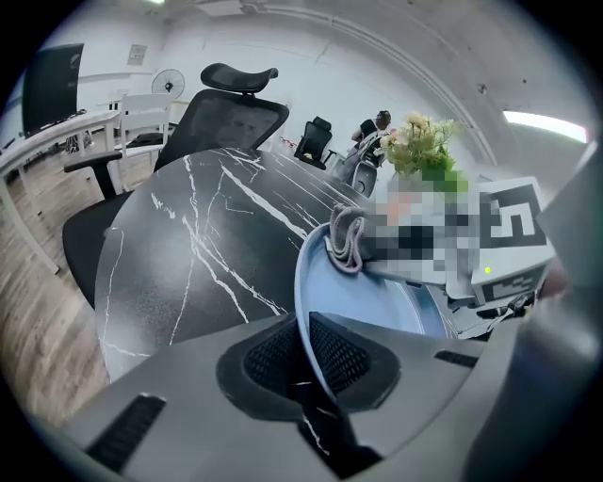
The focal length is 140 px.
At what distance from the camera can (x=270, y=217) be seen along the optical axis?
193mm

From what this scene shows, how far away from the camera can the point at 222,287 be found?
0.104 metres

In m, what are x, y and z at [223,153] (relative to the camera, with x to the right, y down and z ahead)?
(-0.184, -0.216, 0.286)

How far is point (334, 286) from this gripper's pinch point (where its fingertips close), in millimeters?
48

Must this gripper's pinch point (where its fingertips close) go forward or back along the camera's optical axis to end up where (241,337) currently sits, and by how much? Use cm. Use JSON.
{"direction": "back", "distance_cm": 4.3}

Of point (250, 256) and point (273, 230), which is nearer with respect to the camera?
point (250, 256)

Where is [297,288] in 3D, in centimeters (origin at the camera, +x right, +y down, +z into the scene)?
(-0.2, 3.6, 10.9)

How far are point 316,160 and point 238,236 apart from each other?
264.5 centimetres

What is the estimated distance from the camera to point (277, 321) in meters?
0.092

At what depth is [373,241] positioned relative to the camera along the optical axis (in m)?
0.144

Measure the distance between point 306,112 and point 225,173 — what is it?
2.914m

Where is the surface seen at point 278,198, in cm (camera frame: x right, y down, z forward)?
(-3.8, -7.8, 23.9)

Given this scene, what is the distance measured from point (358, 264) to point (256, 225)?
5.14 inches

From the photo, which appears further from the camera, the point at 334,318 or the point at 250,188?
the point at 250,188

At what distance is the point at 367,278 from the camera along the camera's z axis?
0.171m

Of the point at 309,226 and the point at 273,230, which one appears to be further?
the point at 309,226

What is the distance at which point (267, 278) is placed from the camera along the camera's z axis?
12.9 cm

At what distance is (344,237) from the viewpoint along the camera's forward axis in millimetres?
163

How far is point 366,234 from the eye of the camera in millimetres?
145

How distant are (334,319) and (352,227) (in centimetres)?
10.4

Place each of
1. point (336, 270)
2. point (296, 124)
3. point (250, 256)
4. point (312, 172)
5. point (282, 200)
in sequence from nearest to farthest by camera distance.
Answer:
1. point (250, 256)
2. point (336, 270)
3. point (282, 200)
4. point (312, 172)
5. point (296, 124)

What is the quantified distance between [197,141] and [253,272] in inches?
26.68

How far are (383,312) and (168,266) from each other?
0.228 metres

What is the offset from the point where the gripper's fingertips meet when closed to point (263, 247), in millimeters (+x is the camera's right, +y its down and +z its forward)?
(-48, -49, 43)

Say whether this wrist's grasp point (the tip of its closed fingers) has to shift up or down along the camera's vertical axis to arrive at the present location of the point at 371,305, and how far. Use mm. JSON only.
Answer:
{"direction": "down", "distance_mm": 21}

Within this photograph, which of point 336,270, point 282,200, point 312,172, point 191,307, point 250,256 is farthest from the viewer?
point 312,172

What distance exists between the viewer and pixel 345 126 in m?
2.104
